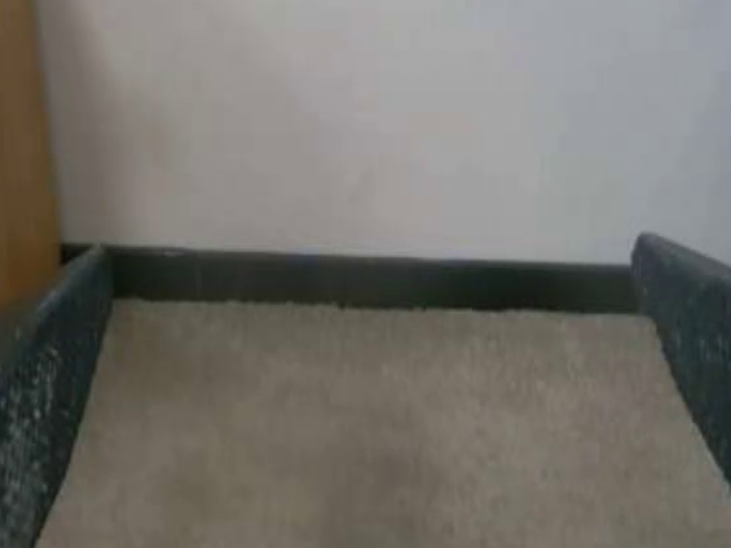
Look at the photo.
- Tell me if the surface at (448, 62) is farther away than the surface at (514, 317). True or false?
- false
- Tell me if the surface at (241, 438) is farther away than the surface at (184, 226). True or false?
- false
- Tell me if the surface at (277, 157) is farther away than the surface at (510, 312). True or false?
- false
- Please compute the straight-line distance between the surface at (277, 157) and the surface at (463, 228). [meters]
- around 0.230 m
